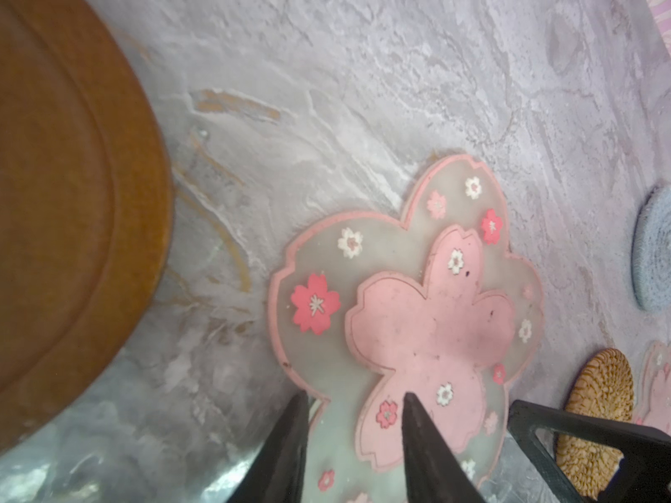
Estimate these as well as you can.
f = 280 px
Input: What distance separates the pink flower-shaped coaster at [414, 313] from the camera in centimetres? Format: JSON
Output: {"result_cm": 11.5}
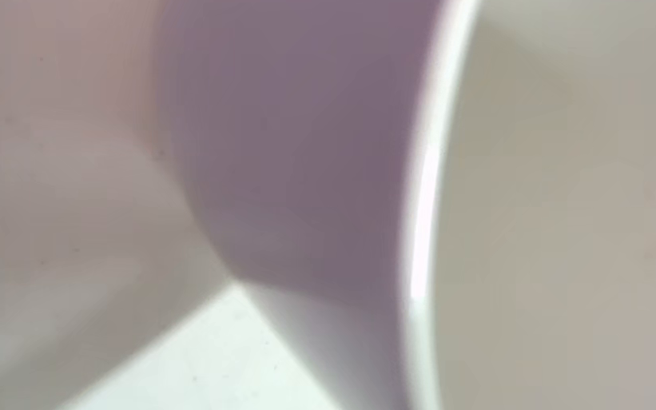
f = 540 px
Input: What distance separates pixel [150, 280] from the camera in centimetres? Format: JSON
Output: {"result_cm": 12.0}
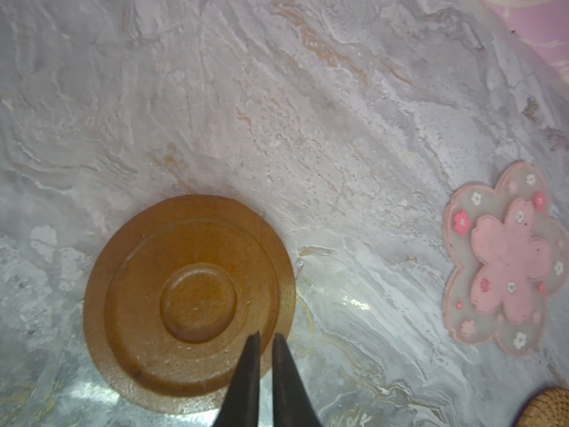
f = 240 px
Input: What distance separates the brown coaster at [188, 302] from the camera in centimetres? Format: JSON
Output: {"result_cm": 12.9}
